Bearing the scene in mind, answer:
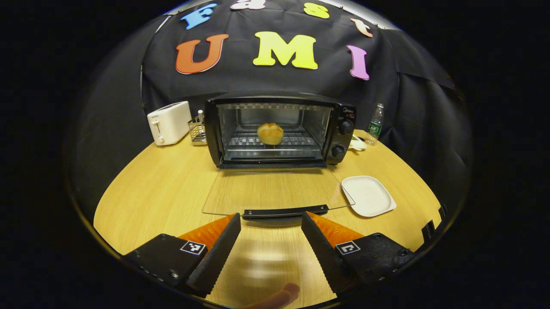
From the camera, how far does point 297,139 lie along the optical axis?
0.43 metres

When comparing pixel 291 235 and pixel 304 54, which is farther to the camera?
pixel 304 54

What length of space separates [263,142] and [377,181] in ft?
1.11

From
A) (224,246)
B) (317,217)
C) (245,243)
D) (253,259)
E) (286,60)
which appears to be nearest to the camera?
(224,246)

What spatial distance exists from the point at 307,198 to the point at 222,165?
218 millimetres

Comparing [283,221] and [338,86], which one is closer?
[283,221]

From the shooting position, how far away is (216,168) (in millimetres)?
344

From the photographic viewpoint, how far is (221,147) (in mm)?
307

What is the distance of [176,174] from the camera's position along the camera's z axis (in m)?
0.31

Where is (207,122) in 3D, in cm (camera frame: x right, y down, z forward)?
(-13.8, -8.2, 25.7)

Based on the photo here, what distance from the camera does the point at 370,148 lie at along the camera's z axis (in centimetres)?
47.0

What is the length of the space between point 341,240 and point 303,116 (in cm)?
47.5

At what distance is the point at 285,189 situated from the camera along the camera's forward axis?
0.954ft

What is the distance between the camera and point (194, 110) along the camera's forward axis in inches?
23.85

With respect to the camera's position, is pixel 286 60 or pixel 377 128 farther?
pixel 286 60

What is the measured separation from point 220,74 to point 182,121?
0.33 meters

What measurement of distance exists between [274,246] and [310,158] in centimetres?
24.8

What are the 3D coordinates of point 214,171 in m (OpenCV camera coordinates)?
(-0.153, 0.043, 0.332)

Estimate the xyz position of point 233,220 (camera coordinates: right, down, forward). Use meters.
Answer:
(-0.041, 0.074, 0.123)

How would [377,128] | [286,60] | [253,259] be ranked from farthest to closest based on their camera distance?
[286,60] > [377,128] > [253,259]

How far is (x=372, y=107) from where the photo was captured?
676mm

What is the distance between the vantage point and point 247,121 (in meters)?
0.50

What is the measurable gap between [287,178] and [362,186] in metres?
0.20
